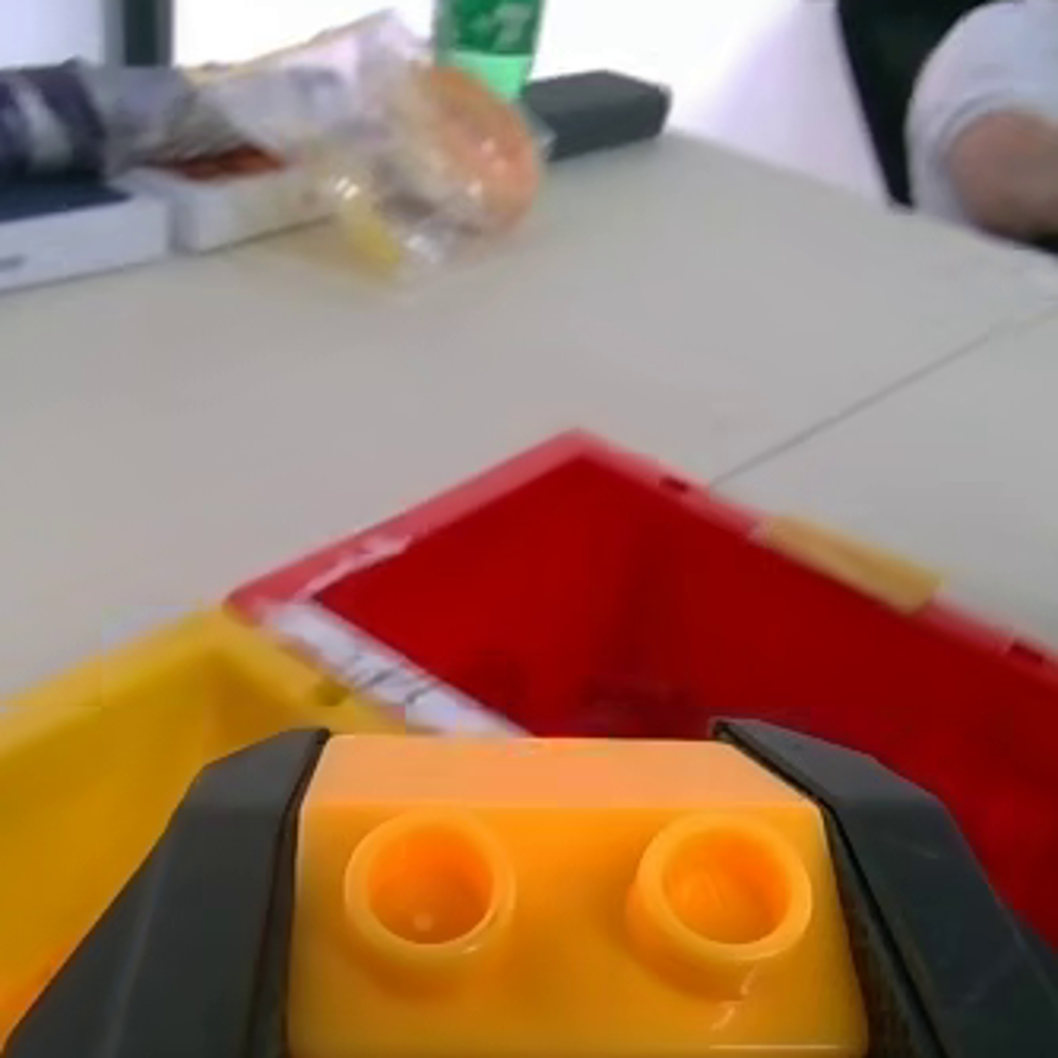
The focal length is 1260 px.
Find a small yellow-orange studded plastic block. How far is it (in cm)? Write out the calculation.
Location: (578, 980)
Edge pixels: (293, 966), (853, 974)
Apparent size = sqrt((853 - 293)^2 + (974 - 966)^2) = 560 px
Real size ≈ 3.2 cm
Depth = focal length * real size / apparent size = 1260 * 3.2 / 560 = 7.2 cm
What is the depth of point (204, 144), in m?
0.618
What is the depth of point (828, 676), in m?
0.294
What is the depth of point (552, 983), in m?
0.071
